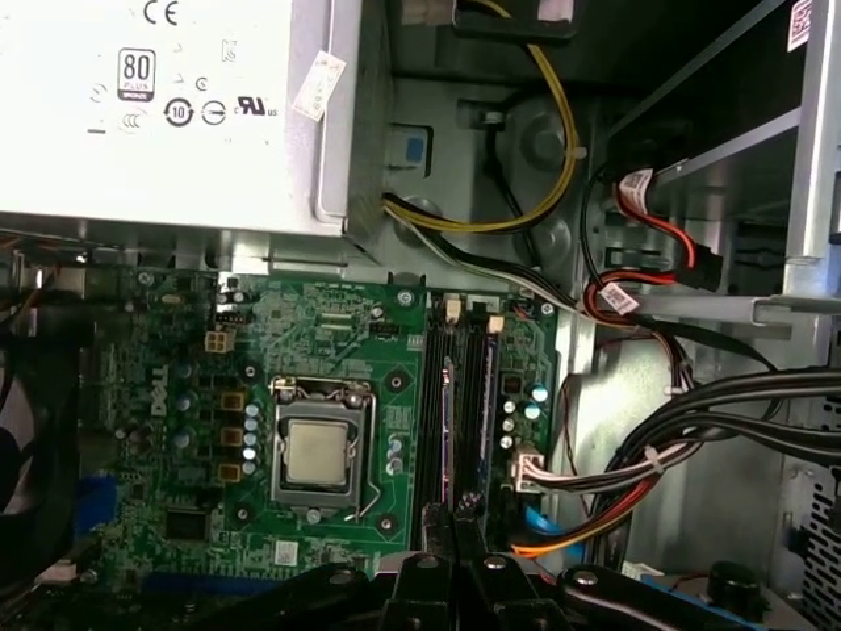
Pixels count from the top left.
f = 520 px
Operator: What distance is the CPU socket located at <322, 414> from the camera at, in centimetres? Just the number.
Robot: 26.3
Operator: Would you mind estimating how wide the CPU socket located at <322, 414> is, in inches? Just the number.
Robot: 1.8
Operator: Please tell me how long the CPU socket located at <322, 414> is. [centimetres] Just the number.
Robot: 6.8
